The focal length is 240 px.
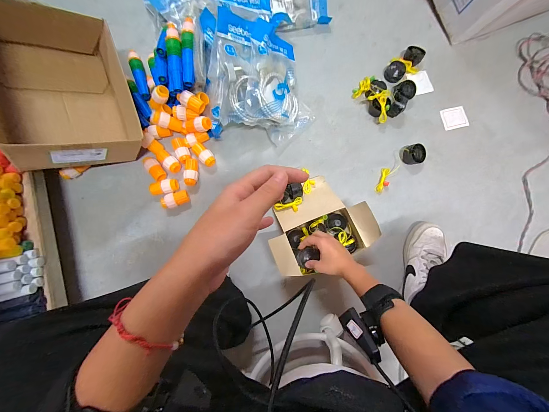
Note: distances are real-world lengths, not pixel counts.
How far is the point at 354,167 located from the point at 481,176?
343mm

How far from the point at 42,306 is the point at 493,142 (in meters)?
1.101

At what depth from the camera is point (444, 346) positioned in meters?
0.256

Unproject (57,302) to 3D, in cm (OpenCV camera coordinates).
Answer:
(-42.9, 19.0, 46.8)

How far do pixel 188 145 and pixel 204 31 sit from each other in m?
0.260

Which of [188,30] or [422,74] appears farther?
[422,74]

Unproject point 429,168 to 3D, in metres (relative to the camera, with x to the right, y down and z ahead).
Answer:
(0.410, -0.098, 0.626)

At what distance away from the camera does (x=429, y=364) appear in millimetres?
251

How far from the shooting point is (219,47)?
0.519m

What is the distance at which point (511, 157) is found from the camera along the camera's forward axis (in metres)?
0.634

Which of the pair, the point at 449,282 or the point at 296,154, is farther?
the point at 296,154

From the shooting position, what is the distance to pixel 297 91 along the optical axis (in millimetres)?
663

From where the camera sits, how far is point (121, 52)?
25.10 inches

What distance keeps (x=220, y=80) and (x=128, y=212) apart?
0.398m

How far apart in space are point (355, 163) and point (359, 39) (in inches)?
14.55

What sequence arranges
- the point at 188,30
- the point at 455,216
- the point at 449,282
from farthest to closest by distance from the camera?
the point at 455,216, the point at 188,30, the point at 449,282

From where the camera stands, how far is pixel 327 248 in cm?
45.9

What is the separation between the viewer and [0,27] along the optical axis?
45.9cm

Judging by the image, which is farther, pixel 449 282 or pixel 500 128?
pixel 500 128

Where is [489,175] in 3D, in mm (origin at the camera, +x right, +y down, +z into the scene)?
(575, -81, 634)

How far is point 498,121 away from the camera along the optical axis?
0.641 meters

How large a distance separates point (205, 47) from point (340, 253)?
56.5cm

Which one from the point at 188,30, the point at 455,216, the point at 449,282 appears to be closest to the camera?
the point at 449,282
